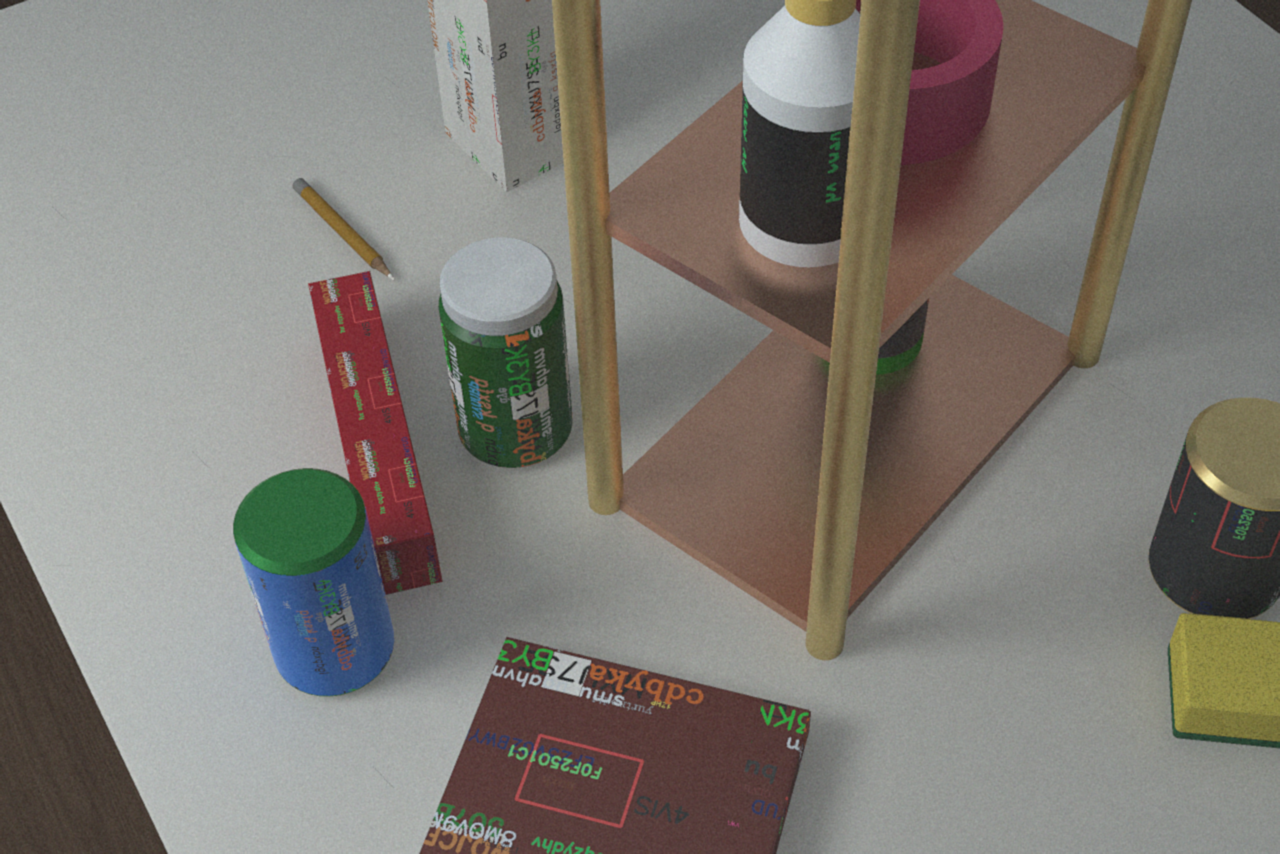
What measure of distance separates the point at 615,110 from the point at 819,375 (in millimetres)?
284

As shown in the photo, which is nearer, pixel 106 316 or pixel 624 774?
pixel 624 774

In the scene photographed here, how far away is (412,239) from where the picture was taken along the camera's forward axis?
3.957ft

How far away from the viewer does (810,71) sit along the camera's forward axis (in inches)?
30.70

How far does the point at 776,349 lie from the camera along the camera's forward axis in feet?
3.69

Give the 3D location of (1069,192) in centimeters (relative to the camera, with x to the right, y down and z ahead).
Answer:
(28.5, -15.6, 122.0)

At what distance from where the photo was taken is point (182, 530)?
1060mm

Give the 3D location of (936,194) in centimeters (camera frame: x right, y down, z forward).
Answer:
(14.3, -11.2, 88.8)

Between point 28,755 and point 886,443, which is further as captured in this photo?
point 28,755

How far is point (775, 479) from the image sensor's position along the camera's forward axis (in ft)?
3.48

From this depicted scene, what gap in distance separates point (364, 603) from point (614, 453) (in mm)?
167

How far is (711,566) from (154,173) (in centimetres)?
49.9

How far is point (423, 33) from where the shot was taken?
1.34 m

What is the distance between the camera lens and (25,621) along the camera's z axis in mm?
1900

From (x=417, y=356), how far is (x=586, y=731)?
301 mm

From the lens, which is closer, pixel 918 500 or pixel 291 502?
pixel 291 502

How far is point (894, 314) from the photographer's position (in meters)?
0.84
